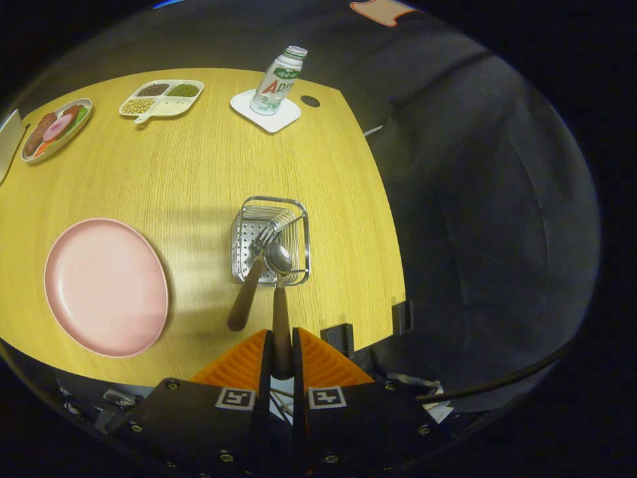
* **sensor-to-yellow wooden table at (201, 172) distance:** 30 cm
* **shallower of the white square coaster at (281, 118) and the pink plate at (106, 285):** the pink plate
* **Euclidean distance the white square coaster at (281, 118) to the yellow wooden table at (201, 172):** 24 cm
